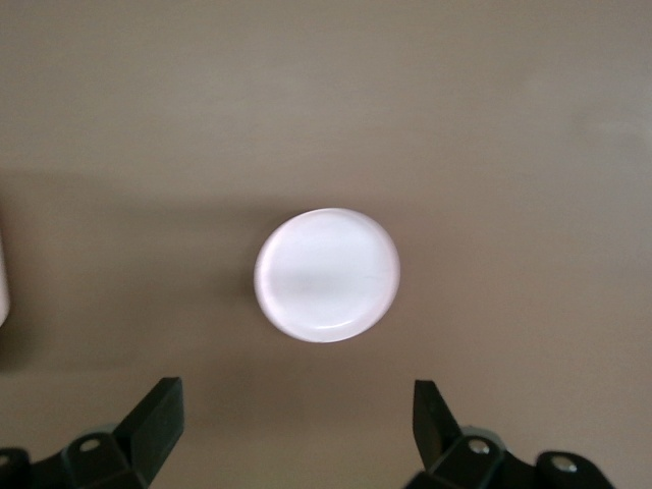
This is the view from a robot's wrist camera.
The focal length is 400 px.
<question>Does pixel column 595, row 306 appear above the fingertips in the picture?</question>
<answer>yes</answer>
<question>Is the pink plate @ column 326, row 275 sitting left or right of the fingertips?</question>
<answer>right</answer>
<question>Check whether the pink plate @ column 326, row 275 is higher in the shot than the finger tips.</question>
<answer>yes</answer>
